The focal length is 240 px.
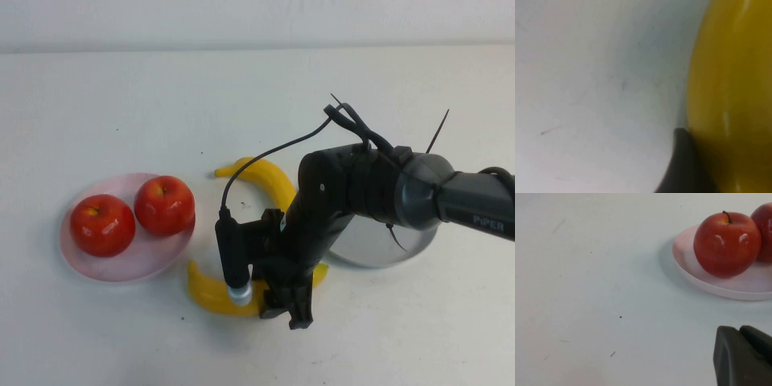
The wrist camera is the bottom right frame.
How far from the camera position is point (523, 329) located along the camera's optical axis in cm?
27.7

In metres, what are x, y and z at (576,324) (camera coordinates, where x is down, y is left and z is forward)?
(0.033, 0.075, 0.280)

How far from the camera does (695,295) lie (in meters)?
0.310

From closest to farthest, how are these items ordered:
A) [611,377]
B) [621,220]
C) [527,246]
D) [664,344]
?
1. [611,377]
2. [664,344]
3. [527,246]
4. [621,220]

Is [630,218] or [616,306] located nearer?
[616,306]

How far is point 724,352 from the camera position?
9.6cm

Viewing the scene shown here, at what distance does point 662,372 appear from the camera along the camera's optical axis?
0.232 metres

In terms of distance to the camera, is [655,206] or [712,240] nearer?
[712,240]

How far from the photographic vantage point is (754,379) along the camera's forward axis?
68 mm

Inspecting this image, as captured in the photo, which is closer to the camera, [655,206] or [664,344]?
[664,344]

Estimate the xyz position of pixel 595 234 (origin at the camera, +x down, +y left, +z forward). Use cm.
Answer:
(-10.7, 8.3, 43.4)

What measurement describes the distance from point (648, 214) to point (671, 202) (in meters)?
0.075

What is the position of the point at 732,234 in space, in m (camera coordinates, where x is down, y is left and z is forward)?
(-0.068, -0.103, 0.281)

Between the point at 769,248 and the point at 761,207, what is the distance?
0.058 meters

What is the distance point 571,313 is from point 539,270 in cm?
11.2

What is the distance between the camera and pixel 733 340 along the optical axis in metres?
0.094

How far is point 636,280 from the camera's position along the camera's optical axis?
1.101 feet

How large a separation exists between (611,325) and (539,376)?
0.286 feet

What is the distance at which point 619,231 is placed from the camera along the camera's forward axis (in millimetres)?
441

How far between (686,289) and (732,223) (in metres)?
0.097

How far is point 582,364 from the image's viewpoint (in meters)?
0.241

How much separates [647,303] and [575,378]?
119mm

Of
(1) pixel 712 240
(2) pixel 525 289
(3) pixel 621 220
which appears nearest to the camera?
(1) pixel 712 240
